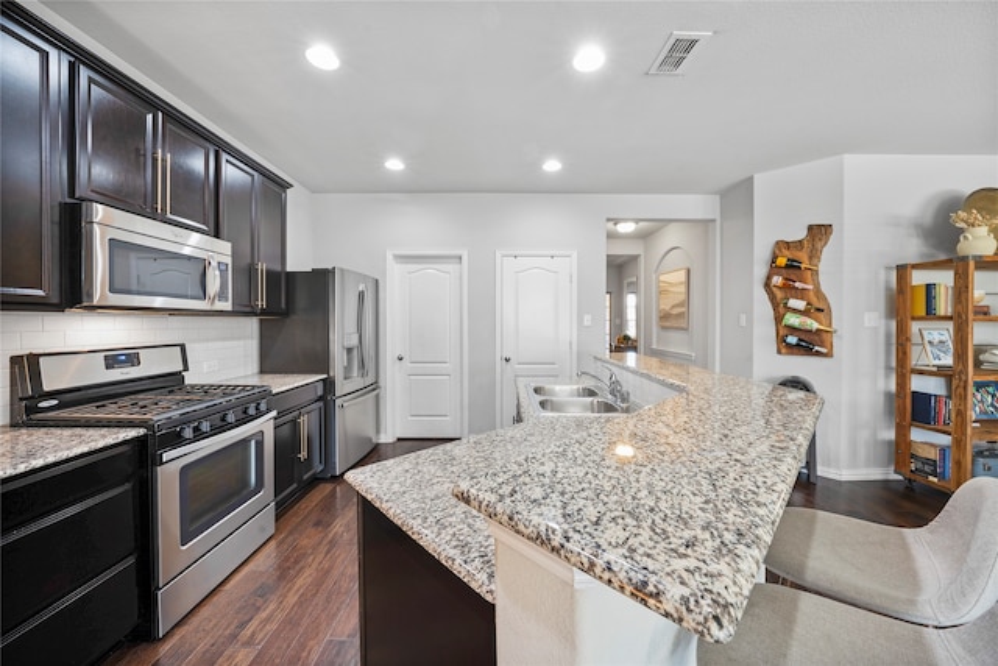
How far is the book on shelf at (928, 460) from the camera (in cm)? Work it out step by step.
Endpoints: (910, 460), (950, 460)
True size ~ 27.8 cm
Apparent size = 950 - 910 = 40 px
Focal length ~ 440 px
Depth = focal length * true size / apparent size = 440 * 27.8 / 40 = 305.8 cm
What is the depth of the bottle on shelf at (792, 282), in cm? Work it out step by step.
Endpoints: (770, 280), (813, 287)
True size ~ 35.5 cm
Apparent size = sqrt((813 - 770)**2 + (287 - 280)**2) = 44 px
Depth = focal length * true size / apparent size = 440 * 35.5 / 44 = 355.0 cm
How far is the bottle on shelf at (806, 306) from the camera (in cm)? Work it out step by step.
Endpoints: (782, 302), (824, 310)
True size ~ 34.2 cm
Apparent size = sqrt((824 - 782)**2 + (310 - 302)**2) = 43 px
Depth = focal length * true size / apparent size = 440 * 34.2 / 43 = 350.0 cm
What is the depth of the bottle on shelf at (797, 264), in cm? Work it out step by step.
Endpoints: (771, 263), (817, 267)
True size ~ 36.6 cm
Apparent size = sqrt((817 - 771)**2 + (267 - 263)**2) = 46 px
Depth = focal length * true size / apparent size = 440 * 36.6 / 46 = 350.1 cm
